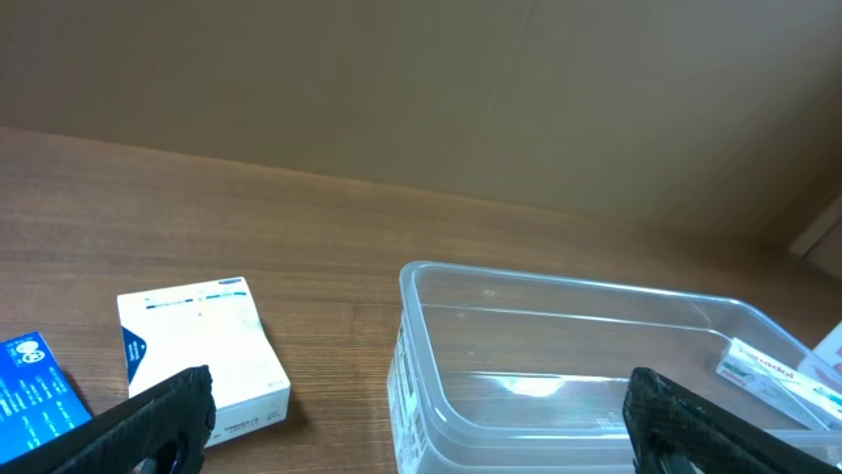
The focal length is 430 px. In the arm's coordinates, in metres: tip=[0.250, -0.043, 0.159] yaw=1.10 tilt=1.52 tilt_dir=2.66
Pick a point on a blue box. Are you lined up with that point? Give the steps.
Blue box: pixel (42, 408)
Where the gripper would land, going straight down: below the image
Error right in the image ≈ -0.154 m
Error up in the image ≈ 0.073 m
Image right, in the arm's axes = (cos(yaw), sin(yaw)) = (cos(1.10), sin(1.10)) = (0.454, 0.891)
Image up, in the arm's axes = (-sin(yaw), cos(yaw)) = (-0.891, 0.454)
Move = error right × image right + error up × image up = -0.154 × (0.454, 0.891) + 0.073 × (-0.891, 0.454) = (-0.135, -0.104) m
Goal = tip + move = (0.250, -0.043) + (-0.135, -0.104) = (0.115, -0.147) m
Distance to move = √((-0.135)² + (-0.104)²) = 0.170 m
Lined up (within 0.02 m)? 0.170 ≥ 0.02, so no
